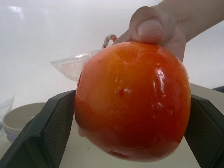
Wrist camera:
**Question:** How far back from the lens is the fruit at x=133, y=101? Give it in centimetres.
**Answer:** around 6.4 centimetres

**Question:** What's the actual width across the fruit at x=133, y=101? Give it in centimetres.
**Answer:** around 6.3 centimetres

